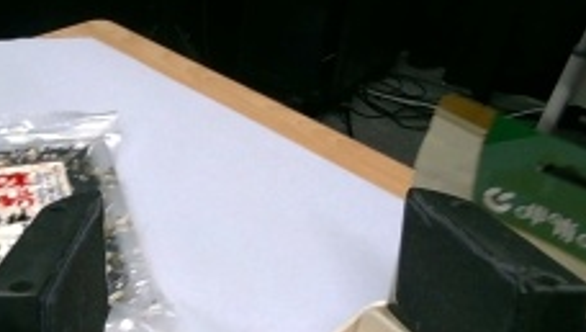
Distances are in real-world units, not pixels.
| straight-line distance pixel (x=489, y=24) to pixel (x=132, y=325) | 2.0m |
| pixel (x=512, y=99) → pixel (x=309, y=322) length | 2.0m |
| farther one between pixel (x=471, y=253) and pixel (x=574, y=117) | Pixel (x=574, y=117) |
| range to pixel (x=309, y=322) | 0.4m |
